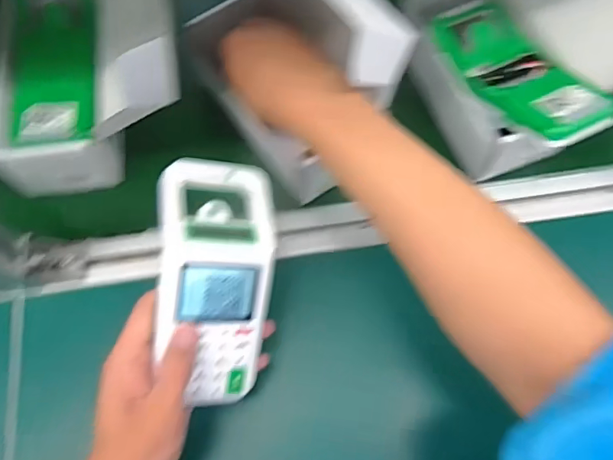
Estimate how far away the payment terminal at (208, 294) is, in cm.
37.0
